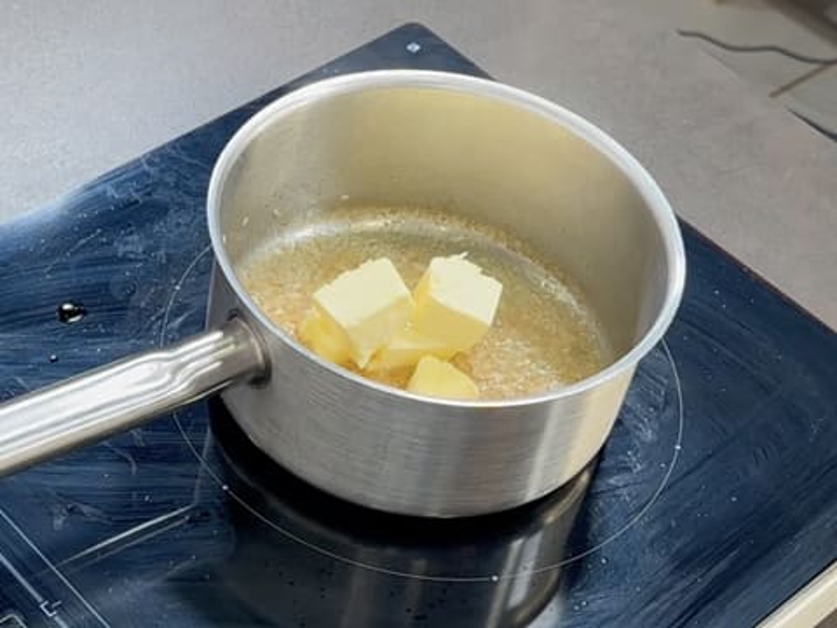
**How much extra distance from the camera does the surface at column 504, row 208 have compared with the surface at column 489, row 477?**
About 0.119 m.

**How far does the camera sit from the pan rim?**
About 0.807 m.

**Could you estimate how far the surface at column 721, row 431 is from the camera?**
About 0.797 m.

**Checking: how far is the surface at column 136, row 316 from my camera right now?**
About 0.799 m.

